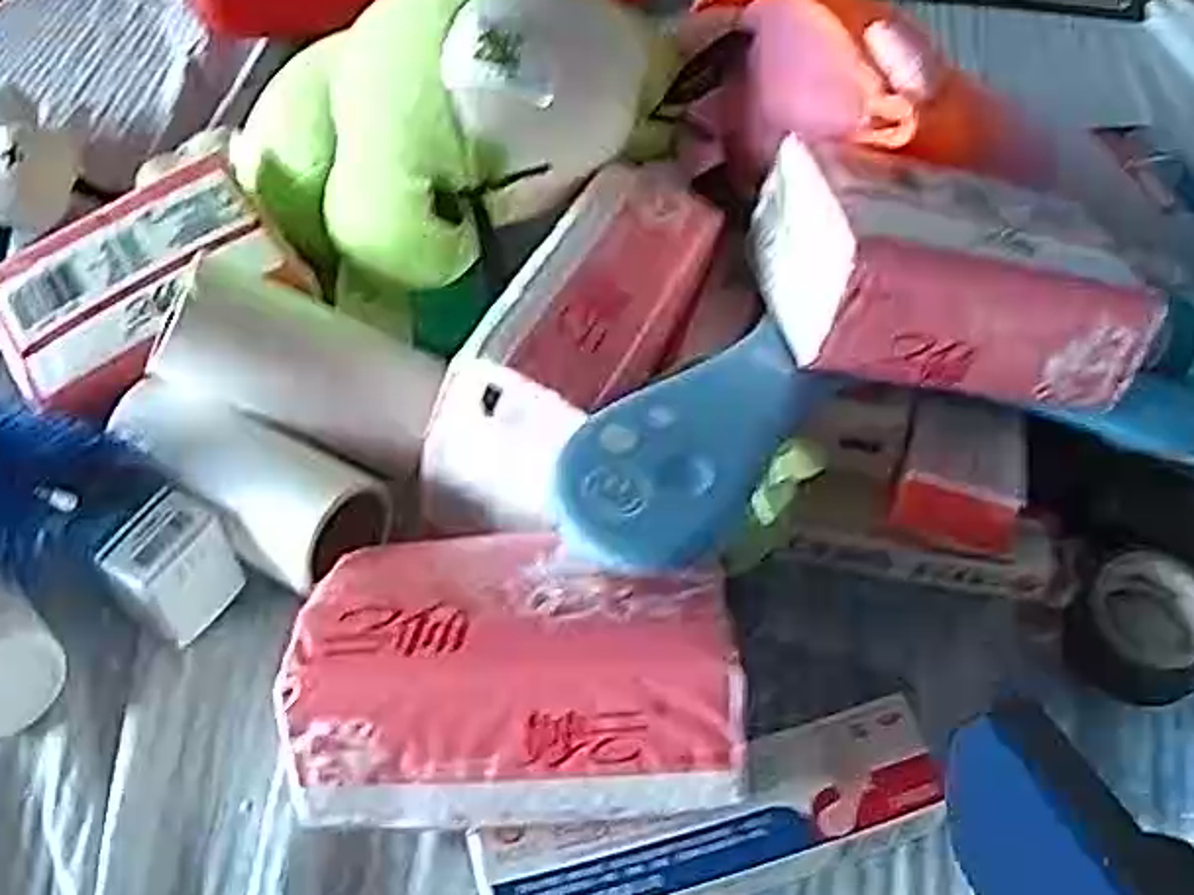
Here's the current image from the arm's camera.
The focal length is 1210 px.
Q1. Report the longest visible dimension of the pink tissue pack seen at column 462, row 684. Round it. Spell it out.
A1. twelve centimetres

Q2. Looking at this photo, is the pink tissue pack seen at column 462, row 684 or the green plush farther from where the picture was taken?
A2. the green plush

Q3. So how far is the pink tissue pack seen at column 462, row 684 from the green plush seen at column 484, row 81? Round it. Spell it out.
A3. nineteen centimetres

